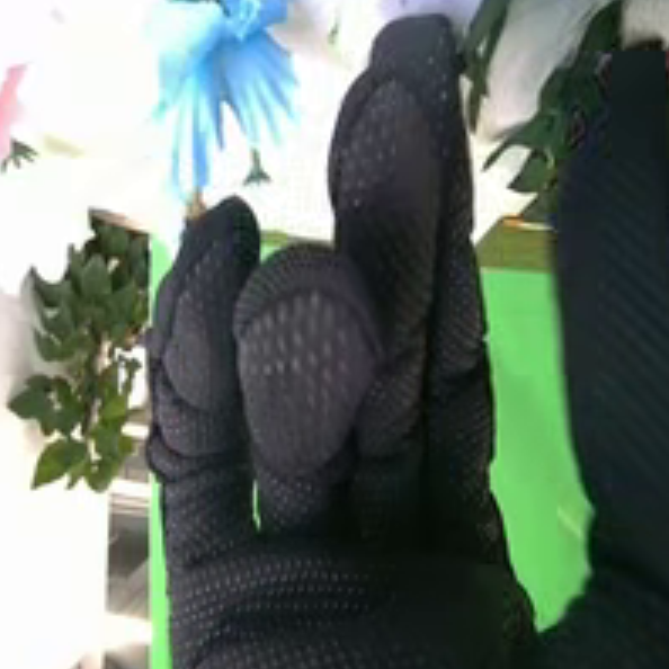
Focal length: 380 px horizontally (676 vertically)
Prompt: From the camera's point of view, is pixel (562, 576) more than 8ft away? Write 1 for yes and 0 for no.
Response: 0

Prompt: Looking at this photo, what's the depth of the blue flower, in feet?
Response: 0.3ft

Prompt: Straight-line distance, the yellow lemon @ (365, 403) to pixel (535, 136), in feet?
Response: Not in the image

